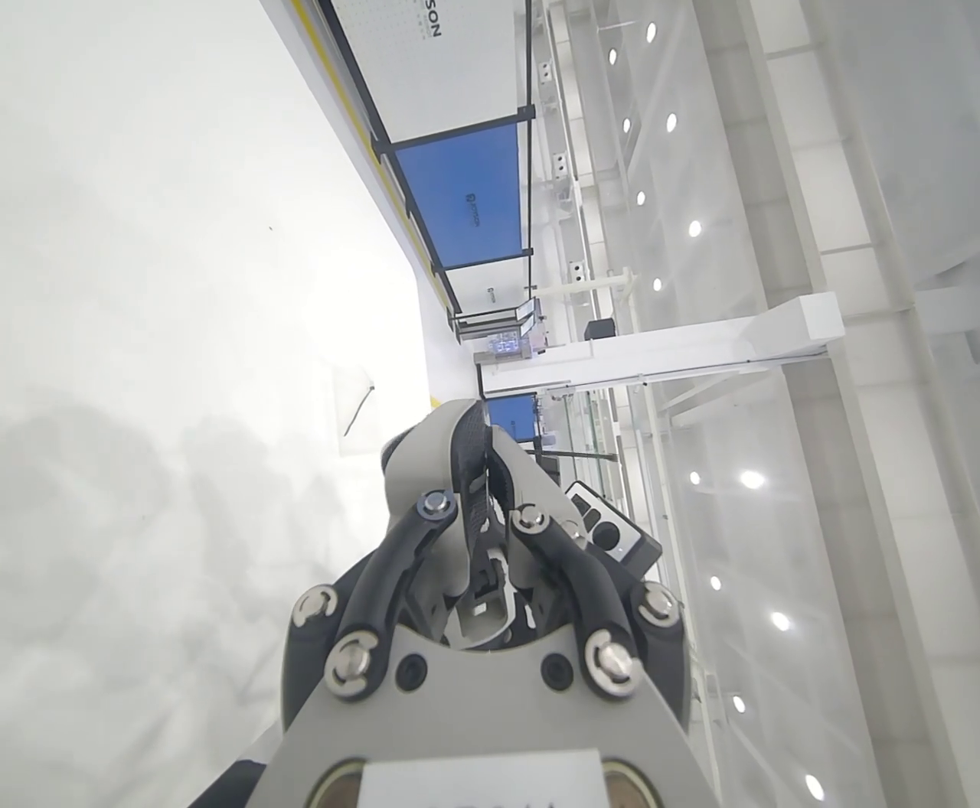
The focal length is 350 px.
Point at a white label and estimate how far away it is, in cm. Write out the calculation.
Position in the image: (539, 778)
Opposite edges: (362, 778), (602, 778)
Size in pixels = 602 - 362 = 240 px
Real size ≈ 3.3 cm
Distance from the camera = focal length · real size / size in pixels = 350 · 3.3 / 240 = 4.8 cm
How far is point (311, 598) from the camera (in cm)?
7.5
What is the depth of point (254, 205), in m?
0.275
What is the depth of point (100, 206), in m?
0.162
